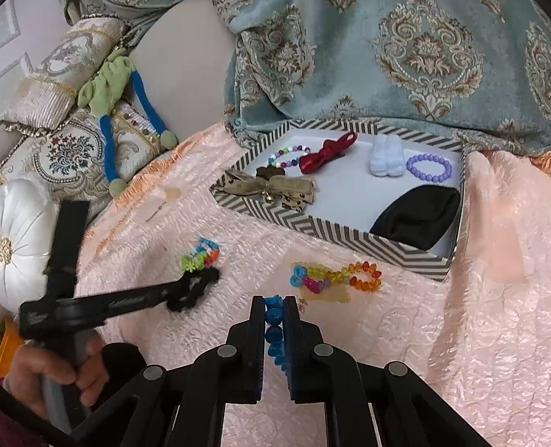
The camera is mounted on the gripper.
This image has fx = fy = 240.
Estimate depth: the spot at pixel column 374, row 173. Reply in plain English.
Answer: From the viewpoint of this photo, the spot at pixel column 374, row 173 is 0.31 metres away.
Estimate depth: the spot at pixel column 397, row 144. Reply in plain English.
Answer: From the viewpoint of this photo, the spot at pixel column 397, row 144 is 0.30 metres away.
Estimate depth: the spot at pixel column 301, row 363. Reply in plain English.
Answer: From the viewpoint of this photo, the spot at pixel column 301, row 363 is 0.07 metres away.
